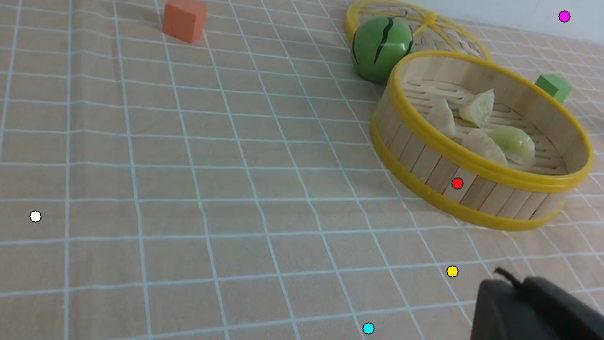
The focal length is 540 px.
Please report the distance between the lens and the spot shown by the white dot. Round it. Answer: 38 cm.
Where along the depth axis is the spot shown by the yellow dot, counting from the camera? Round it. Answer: 48 cm.
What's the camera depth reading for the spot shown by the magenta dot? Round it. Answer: 97 cm.
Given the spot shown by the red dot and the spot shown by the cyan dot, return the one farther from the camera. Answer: The spot shown by the red dot.
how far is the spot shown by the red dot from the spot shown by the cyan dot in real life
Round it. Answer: 17 cm.
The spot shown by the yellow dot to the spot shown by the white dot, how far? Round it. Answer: 34 cm.
